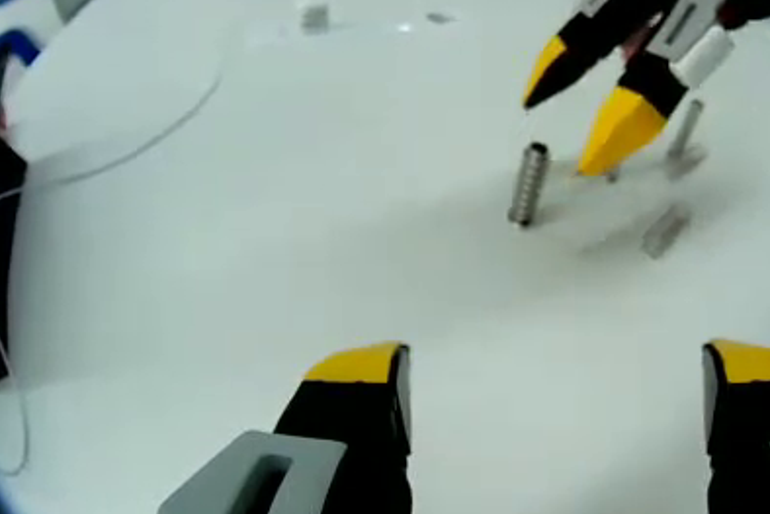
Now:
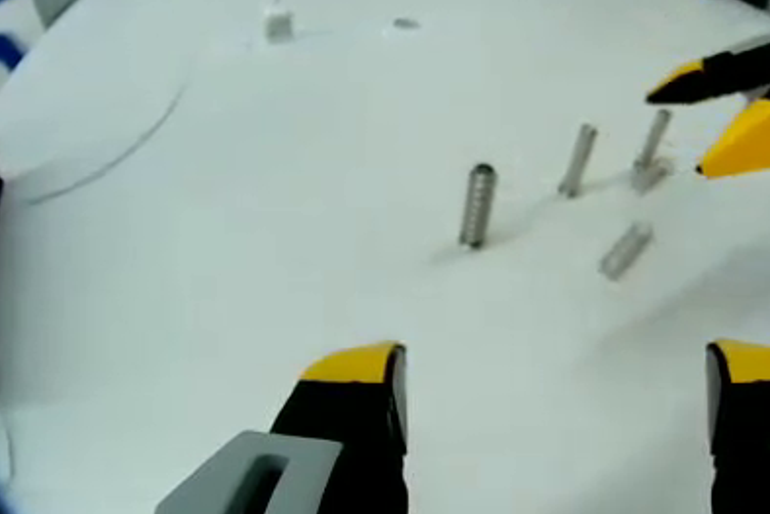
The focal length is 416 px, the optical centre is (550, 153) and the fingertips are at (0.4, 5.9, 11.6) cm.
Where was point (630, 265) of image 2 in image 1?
[669, 245]
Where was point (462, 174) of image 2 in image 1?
[512, 154]
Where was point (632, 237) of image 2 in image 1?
[670, 219]
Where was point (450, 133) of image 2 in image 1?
[492, 120]
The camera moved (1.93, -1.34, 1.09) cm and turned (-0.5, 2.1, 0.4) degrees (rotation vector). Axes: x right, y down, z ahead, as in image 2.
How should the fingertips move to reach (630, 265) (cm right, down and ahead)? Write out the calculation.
Match in image 1: (669, 245)
Lens distortion: small
Without the rotation = (669, 245) rotated by (0.5, -2.1, -0.4) degrees = (653, 240)
Disparity in y = 240 - 265 = -25 px
Pixels from centre = 240 - 153 = 87 px
Depth = (focal length * move down - pixels from centre * move ahead) / disparity = (416 * (-1.34) - 87 * 1.09) / (-25) = (-557.44 - 94.83) / (-25) = -652.27 / (-25) = 26.1 cm
Right of the camera ~ 5.3 cm
Down from the camera ~ 7.3 cm
From the fingertips = (right, down, depth) - fingertips = (5.3, 7.3, 26.1) - (0.4, 5.9, 11.6) = (4.9, 1.4, 14.5) cm
Between the fingers? no
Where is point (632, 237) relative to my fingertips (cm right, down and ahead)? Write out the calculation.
Match in image 1: (670, 219)
Lens distortion: small
Without the rotation = (670, 219) rotated by (0.5, -2.1, -0.4) degrees = (654, 214)
Disparity in y = 214 - 237 = -23 px
Pixels from centre = 214 - 153 = 61 px
Depth = (focal length * move down - pixels from centre * move ahead) / disparity = (416 * (-1.34) - 61 * 1.09) / (-23) = (-557.44 - 66.49) / (-23) = -623.93 / (-23) = 27.1 cm
Right of the camera ~ 5.5 cm
Down from the camera ~ 5.6 cm
From the fingertips = (right, down, depth) - fingertips = (5.5, 5.6, 27.1) - (0.4, 5.9, 11.6) = (5.1, -0.3, 15.5) cm
Between the fingers? no
